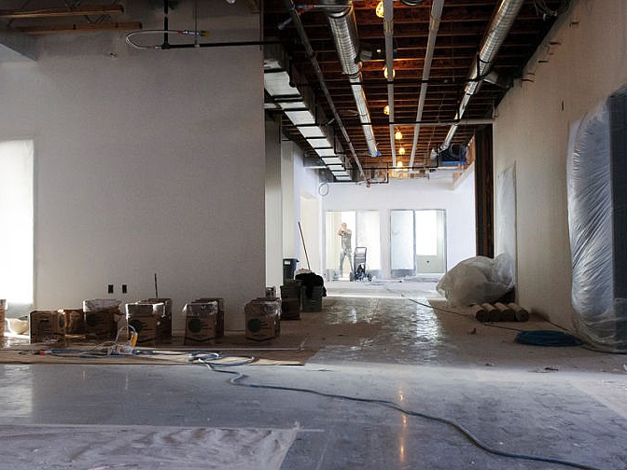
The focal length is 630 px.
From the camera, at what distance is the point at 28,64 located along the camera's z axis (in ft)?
25.0

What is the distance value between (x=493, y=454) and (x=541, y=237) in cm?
554

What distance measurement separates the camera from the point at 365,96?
10.1m

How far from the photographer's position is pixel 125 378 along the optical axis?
4.59m

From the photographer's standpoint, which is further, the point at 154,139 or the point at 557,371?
the point at 154,139

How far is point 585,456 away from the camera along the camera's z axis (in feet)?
9.06

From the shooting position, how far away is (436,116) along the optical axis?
11926 mm

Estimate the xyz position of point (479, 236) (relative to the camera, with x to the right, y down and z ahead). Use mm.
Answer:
(3152, 27, 12045)

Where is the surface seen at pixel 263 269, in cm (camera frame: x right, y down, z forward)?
(-56, 40, 710)

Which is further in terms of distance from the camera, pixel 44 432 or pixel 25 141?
pixel 25 141

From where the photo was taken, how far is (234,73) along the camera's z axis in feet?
23.7

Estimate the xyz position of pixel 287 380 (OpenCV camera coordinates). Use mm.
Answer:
(-180, 1024, 4407)

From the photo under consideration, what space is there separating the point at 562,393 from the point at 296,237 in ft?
30.1

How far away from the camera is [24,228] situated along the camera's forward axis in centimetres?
757

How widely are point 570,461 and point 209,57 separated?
5.97 meters

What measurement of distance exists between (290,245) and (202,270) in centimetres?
556

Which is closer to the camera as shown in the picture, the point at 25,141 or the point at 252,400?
the point at 252,400

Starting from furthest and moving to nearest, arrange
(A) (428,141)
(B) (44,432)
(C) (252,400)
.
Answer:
(A) (428,141)
(C) (252,400)
(B) (44,432)

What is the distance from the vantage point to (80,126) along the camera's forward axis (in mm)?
7502

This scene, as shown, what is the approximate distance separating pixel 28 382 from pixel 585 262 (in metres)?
4.75

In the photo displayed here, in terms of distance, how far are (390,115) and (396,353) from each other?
5.40m

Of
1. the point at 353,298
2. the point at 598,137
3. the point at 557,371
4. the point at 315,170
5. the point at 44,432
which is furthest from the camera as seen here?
the point at 315,170

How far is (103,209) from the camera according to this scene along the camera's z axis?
7.41 metres
